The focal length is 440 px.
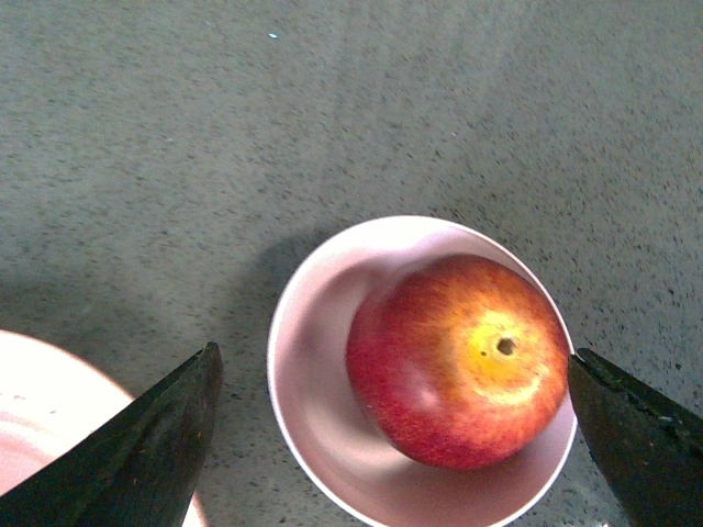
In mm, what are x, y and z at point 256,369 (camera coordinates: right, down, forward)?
(-41, 43, 189)

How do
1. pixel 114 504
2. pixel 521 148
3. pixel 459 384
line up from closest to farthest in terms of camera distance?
pixel 114 504 < pixel 459 384 < pixel 521 148

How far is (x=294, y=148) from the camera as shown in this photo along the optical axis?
24.2cm

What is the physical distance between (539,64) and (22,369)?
342mm

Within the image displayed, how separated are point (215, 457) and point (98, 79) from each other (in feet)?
0.71

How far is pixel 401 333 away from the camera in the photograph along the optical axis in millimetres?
143

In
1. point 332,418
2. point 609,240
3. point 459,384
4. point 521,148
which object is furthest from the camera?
point 521,148

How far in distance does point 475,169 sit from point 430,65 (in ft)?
0.28

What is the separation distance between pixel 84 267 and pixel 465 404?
17.5cm

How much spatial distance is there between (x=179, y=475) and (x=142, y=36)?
27.5 centimetres

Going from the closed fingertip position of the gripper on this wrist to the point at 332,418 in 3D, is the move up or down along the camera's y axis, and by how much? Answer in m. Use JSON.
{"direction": "down", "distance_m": 0.040}

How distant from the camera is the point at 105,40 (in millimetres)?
260

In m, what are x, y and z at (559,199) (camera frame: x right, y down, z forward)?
(0.121, -0.041, 0.253)

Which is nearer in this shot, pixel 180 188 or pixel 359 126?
pixel 180 188

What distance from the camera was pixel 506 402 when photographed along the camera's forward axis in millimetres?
133

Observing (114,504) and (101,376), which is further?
(101,376)

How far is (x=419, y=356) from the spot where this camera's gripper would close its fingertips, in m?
0.04

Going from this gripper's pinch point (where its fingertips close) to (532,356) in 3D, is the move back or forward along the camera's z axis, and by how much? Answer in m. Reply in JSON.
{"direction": "forward", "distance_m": 0.035}

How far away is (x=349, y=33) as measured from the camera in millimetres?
291

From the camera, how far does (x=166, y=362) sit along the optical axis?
18.5 centimetres

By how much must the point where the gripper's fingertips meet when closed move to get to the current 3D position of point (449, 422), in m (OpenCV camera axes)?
(0.021, 0.025, 0.032)

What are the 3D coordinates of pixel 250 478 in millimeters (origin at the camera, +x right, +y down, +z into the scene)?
(-40, 83, 173)

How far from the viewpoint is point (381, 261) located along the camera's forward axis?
7.58 inches

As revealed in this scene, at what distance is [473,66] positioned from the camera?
11.56 inches

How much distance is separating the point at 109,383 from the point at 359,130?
0.18m

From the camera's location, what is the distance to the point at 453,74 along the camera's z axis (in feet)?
0.94
